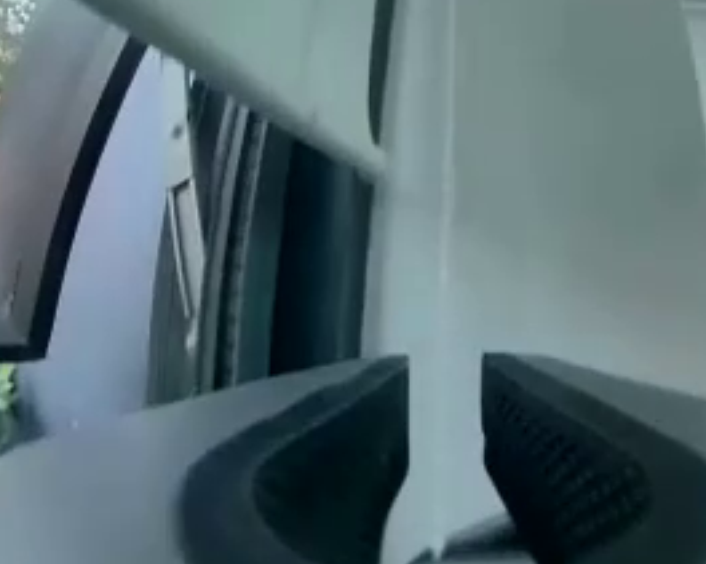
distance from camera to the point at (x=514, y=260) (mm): 240
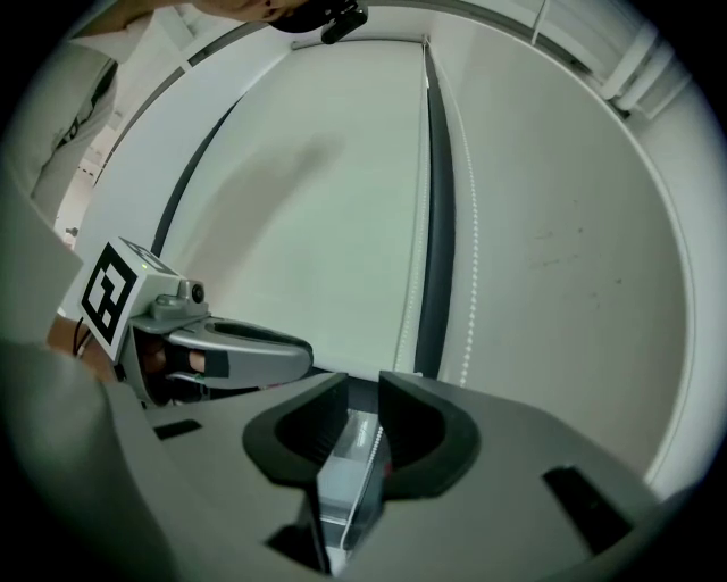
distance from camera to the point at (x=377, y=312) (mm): 242
